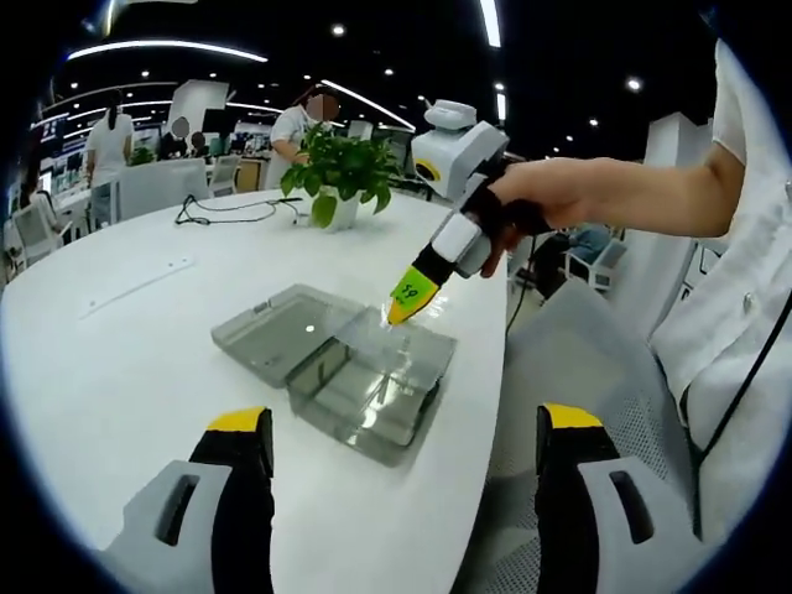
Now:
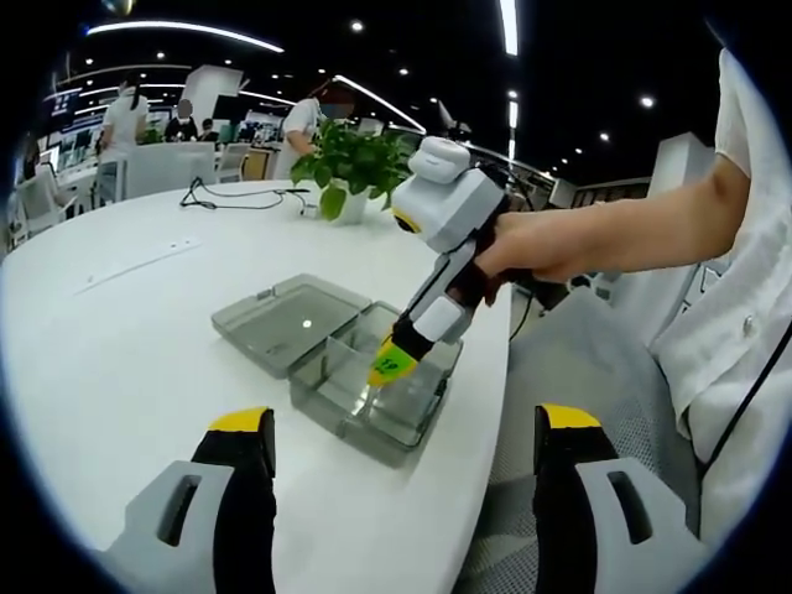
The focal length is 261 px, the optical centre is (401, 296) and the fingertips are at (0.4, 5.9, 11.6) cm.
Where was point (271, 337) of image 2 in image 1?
[269, 349]
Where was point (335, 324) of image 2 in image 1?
[331, 331]
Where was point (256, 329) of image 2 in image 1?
[254, 342]
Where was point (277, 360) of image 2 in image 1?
[275, 371]
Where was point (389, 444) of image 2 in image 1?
[385, 445]
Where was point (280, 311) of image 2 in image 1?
[276, 322]
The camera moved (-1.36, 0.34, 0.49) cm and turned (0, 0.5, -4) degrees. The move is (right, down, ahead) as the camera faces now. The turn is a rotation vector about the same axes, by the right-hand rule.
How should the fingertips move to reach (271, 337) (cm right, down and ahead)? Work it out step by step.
In image 1: (269, 349)
Lens distortion: too large to triangulate
Depth by eye ≈ 23.6 cm
Right of the camera ≈ -13.0 cm
Down from the camera ≈ 4.1 cm
From the fingertips = (right, down, depth) − fingertips = (-13.0, 4.1, 23.6) − (0.4, 5.9, 11.6) = (-13.4, -1.8, 12.0) cm
Would the fingertips close on that exact spot? no
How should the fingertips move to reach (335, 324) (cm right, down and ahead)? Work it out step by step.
In image 1: (331, 331)
Lens distortion: too large to triangulate
Depth by eye ≈ 28.5 cm
Right of the camera ≈ -7.3 cm
Down from the camera ≈ 3.2 cm
From the fingertips = (right, down, depth) − fingertips = (-7.3, 3.2, 28.5) − (0.4, 5.9, 11.6) = (-7.7, -2.7, 16.9) cm
Would the fingertips close on that exact spot? no
